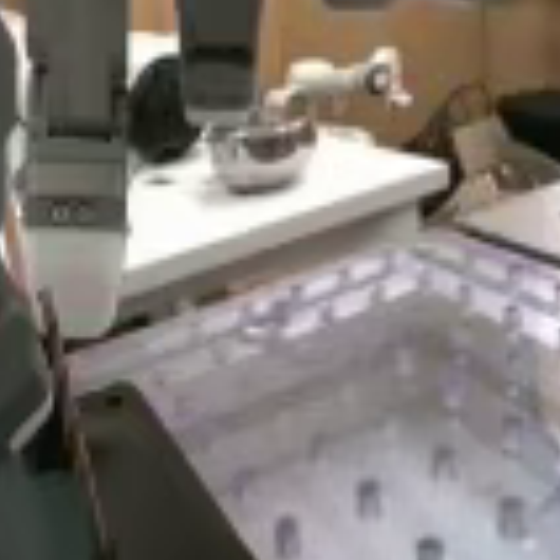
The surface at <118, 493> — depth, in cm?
roughly 19.5 centimeters

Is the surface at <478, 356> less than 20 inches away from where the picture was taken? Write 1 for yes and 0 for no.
1

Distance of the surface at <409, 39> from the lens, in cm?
roughly 313.7 centimeters

